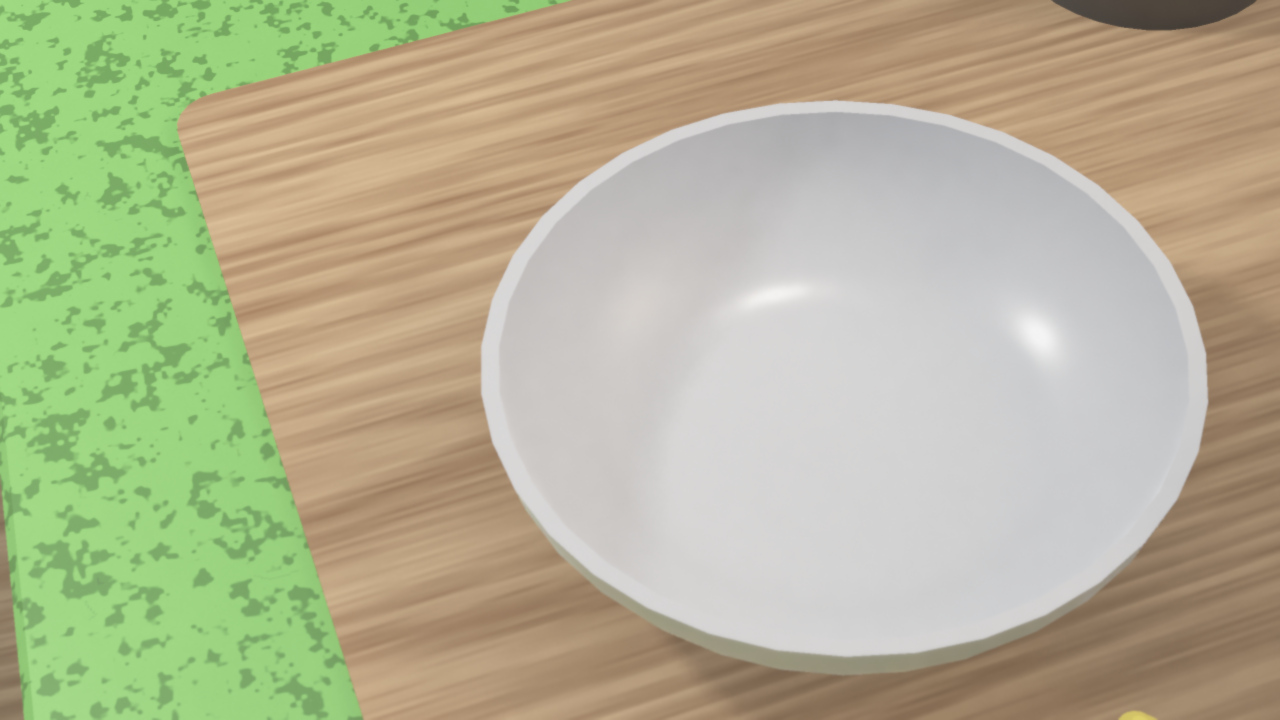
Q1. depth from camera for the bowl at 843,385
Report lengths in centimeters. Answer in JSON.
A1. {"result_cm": 40.5}

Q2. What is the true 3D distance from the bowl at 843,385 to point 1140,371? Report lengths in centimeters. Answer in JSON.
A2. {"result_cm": 5.4}

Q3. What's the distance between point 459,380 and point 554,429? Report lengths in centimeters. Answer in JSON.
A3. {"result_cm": 3.4}

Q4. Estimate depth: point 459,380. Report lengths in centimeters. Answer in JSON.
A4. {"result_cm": 41.4}

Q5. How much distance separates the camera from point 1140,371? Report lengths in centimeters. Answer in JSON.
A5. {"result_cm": 38.6}

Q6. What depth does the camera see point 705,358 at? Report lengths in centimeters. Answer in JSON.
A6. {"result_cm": 41.0}

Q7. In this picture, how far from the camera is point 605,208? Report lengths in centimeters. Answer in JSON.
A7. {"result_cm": 40.5}

